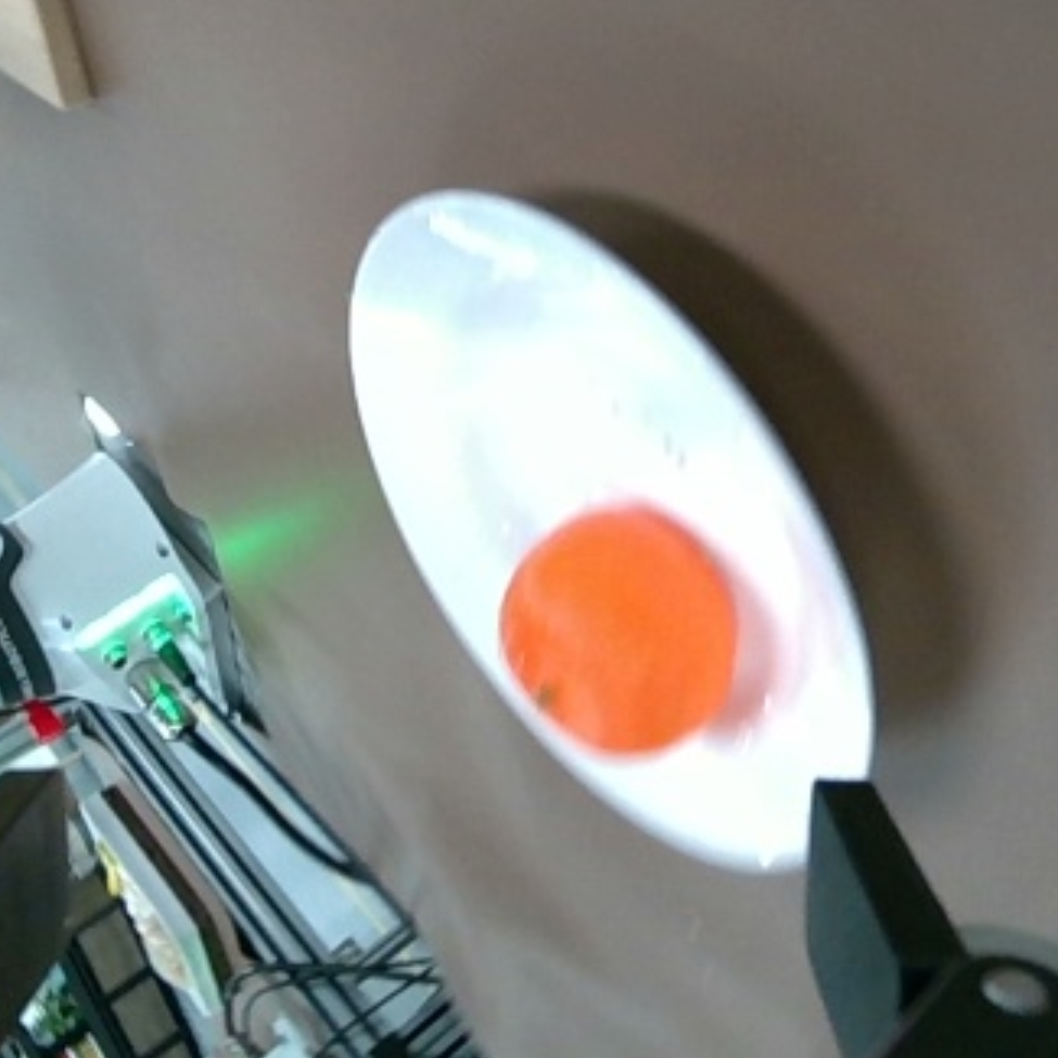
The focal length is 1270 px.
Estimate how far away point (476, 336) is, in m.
0.405
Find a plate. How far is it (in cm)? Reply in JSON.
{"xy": [535, 389], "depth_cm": 40.6}
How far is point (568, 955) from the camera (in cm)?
63.3
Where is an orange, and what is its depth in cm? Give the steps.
Pixel: (623, 633)
Endpoints: (553, 531), (693, 731)
Span in the image = sqrt((693 - 553)^2 + (731 - 531)^2) = 244 px
Physical span: about 7.0 cm
Distance = focal length * physical span / span in the image = 1270 * 7.0 / 244 = 36.4 cm
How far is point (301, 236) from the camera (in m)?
0.517
